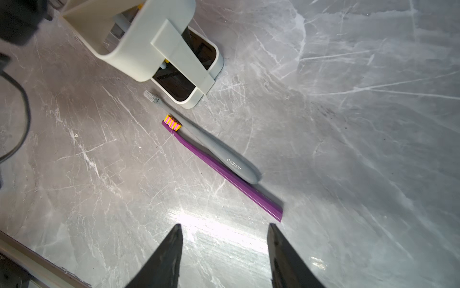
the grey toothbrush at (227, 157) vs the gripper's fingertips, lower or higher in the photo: Higher.
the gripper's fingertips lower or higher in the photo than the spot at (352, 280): Higher.
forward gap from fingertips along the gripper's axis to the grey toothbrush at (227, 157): 3.9 inches.
